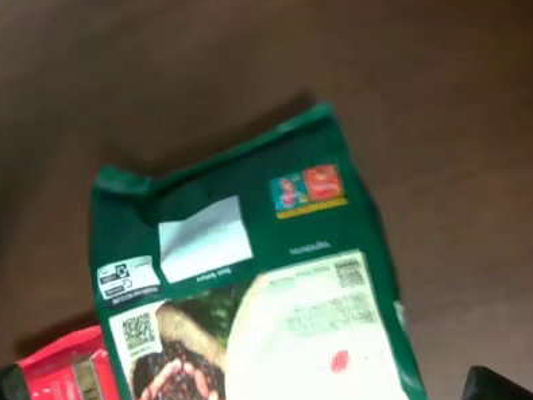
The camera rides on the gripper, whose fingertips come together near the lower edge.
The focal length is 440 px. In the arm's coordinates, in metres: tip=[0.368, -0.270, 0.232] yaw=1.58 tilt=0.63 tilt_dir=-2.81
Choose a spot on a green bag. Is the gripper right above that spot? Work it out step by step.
Green bag: at (246, 288)
Spot straight below the gripper: (312, 332)
Error right in the picture ≈ -0.042 m
Error up in the picture ≈ 0.026 m
Picture right, in the arm's axes = (cos(yaw), sin(yaw)) = (cos(1.58), sin(1.58)) = (-0.009, 1.000)
Picture up, in the arm's axes = (-sin(yaw), cos(yaw)) = (-1.000, -0.009)
Move = error right × picture right + error up × picture up = -0.042 × (-0.009, 1.000) + 0.026 × (-1.000, -0.009) = (-0.026, -0.042) m
Goal = tip + move = (0.368, -0.270) + (-0.026, -0.042) = (0.342, -0.312) m
Distance to move = √((-0.026)² + (-0.042)²) = 0.049 m
Lined up (within 0.02 m)? 0.049 ≥ 0.02, so no
